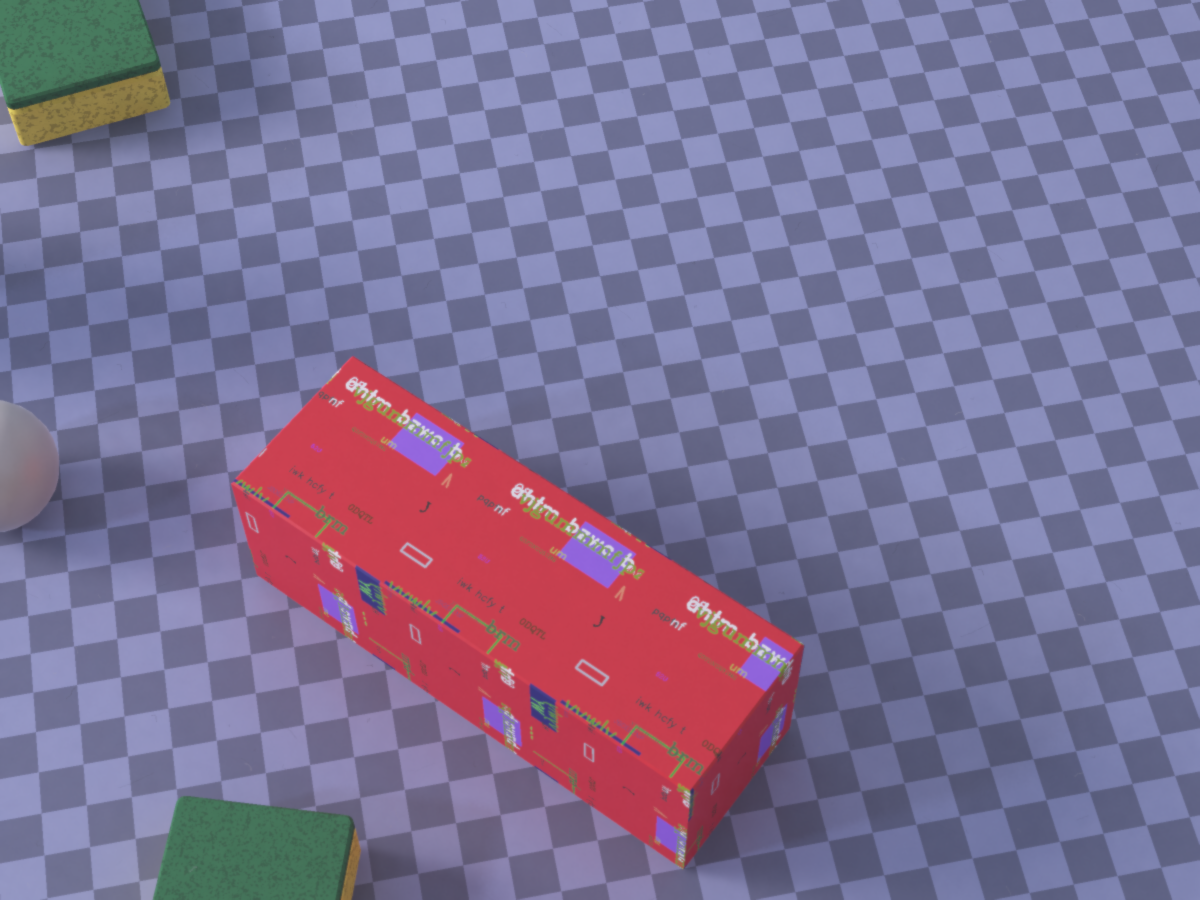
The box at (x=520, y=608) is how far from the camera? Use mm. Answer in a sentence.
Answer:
That's 720 millimetres.
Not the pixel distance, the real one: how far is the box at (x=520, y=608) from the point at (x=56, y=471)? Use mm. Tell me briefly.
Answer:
Just about 194 millimetres.
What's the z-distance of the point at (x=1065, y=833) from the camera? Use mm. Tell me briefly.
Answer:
751 millimetres.
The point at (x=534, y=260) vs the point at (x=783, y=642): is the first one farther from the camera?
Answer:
Yes.
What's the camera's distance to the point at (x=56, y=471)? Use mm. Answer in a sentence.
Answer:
It's roughly 798 millimetres from the lens.
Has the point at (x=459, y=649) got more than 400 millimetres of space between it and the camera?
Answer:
Yes.
